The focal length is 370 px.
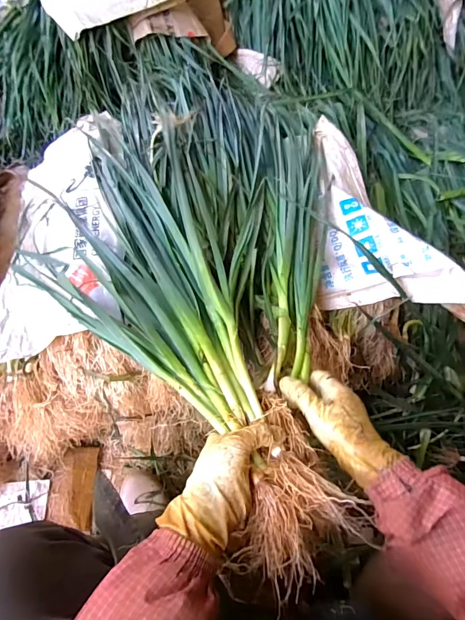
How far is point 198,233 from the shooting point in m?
0.601

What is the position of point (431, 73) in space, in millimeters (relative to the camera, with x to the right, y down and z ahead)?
(554, -657, 1126)

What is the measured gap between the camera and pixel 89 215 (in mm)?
656

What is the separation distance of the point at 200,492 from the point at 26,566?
0.157m

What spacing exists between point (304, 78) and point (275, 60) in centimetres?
9.3

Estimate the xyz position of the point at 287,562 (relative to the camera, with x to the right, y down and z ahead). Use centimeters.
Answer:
(5.1, 24.0, 34.3)

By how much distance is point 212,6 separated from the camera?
1245 mm

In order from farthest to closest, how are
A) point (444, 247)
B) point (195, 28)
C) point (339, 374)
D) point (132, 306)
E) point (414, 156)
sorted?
point (195, 28) > point (414, 156) > point (444, 247) > point (339, 374) > point (132, 306)

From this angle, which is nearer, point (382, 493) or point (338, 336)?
point (382, 493)

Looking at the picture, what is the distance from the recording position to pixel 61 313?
591mm

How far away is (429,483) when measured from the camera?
12.69 inches

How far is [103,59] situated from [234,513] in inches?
42.01

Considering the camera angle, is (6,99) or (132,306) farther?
(6,99)

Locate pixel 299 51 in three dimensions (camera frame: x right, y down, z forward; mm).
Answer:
(184, -719, 1114)

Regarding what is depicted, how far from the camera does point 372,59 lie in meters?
1.095

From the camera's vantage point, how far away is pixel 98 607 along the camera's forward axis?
0.257 metres

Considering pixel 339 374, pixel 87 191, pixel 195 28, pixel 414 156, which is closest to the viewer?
pixel 339 374

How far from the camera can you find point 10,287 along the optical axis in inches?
24.51

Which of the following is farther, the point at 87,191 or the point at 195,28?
the point at 195,28

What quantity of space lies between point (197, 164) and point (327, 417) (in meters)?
0.498

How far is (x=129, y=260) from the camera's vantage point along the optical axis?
0.597 meters

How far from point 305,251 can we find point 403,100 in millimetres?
817

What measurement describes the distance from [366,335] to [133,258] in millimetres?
402
